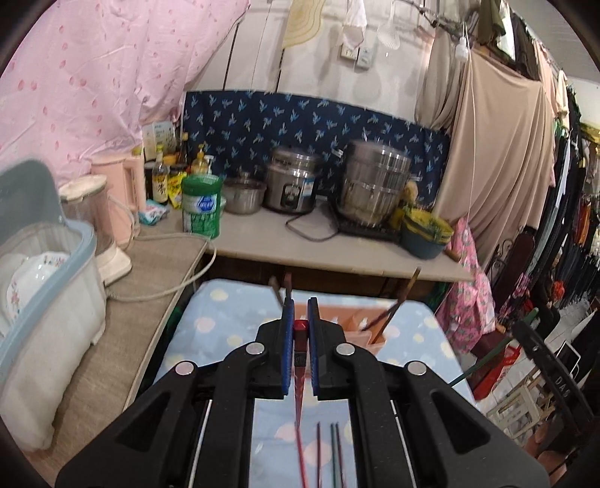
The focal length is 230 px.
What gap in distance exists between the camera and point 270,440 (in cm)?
26.8

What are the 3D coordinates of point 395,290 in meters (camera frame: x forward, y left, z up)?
(0.940, -0.419, -0.208)

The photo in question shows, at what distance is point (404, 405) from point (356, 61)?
1.36 meters

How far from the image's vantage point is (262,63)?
0.93 m

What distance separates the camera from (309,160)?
0.88 metres

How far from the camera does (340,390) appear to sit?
62 mm

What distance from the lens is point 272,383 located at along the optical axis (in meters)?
0.06

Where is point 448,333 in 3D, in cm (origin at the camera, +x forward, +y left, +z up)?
(93.8, -75.6, -46.2)

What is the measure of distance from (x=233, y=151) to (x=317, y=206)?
527 millimetres

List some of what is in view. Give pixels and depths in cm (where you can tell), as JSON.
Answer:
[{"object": "red chopstick", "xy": [300, 394]}, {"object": "pink utensil basket", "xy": [360, 323]}, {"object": "tabletop", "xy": [225, 323], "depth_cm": 47.3}]

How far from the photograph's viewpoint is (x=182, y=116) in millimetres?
956

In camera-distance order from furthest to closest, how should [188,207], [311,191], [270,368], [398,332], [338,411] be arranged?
[311,191]
[188,207]
[398,332]
[338,411]
[270,368]

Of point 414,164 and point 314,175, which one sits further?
point 414,164

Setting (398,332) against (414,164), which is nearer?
(398,332)

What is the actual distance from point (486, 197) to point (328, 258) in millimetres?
1073

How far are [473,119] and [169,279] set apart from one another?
147.8 cm

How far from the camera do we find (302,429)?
293 mm

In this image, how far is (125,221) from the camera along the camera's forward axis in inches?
19.86
